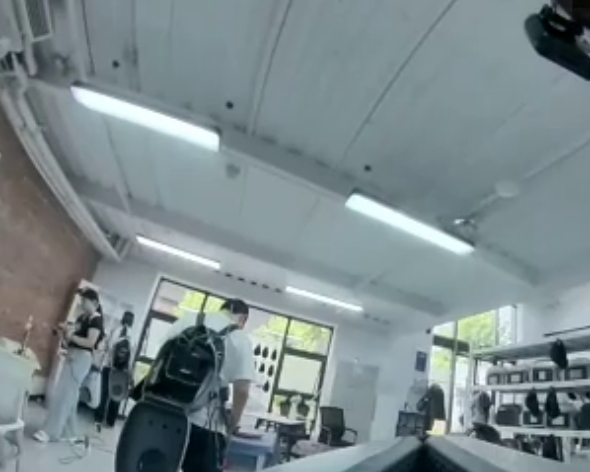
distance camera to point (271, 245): 4.28 m.
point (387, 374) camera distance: 5.37 m.
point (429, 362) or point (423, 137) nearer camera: Point (423, 137).
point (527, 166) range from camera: 1.74 m.
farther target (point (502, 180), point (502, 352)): Point (502, 352).
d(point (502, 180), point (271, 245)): 3.12 m.
